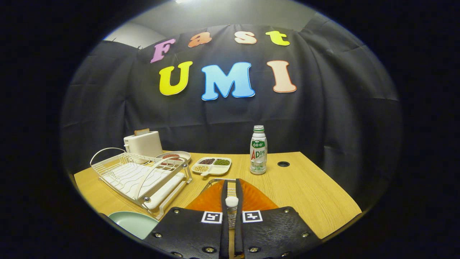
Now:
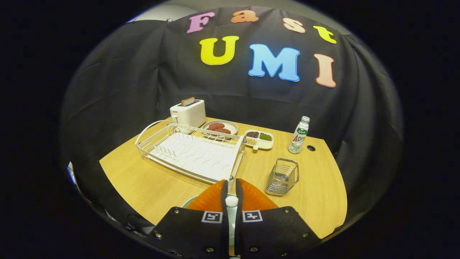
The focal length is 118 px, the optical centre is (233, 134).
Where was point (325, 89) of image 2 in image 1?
[285, 95]
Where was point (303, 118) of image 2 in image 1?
[255, 127]
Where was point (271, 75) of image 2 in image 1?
[225, 95]
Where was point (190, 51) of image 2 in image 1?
[151, 82]
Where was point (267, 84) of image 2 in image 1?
[222, 106]
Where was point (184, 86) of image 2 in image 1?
[146, 120]
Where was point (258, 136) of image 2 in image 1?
[213, 163]
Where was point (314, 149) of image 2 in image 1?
[288, 165]
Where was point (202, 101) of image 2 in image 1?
[156, 132]
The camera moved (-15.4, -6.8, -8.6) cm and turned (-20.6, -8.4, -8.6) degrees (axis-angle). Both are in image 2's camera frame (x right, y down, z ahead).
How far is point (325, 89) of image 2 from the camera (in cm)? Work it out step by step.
Same point in image 1: (285, 95)
Lens distortion: too large to triangulate
Depth ≈ 57.1 cm
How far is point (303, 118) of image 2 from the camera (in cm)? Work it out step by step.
Same point in image 1: (255, 127)
Lens distortion: too large to triangulate
Depth ≈ 44.0 cm
